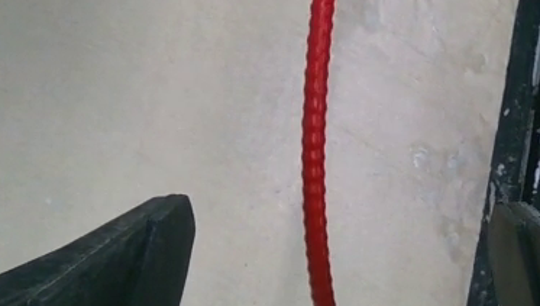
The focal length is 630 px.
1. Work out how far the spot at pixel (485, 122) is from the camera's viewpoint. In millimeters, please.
Close to 384 mm.
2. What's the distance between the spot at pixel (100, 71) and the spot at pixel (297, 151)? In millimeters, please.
About 106 mm apart.
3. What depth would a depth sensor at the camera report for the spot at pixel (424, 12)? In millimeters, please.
I'd say 372 mm.
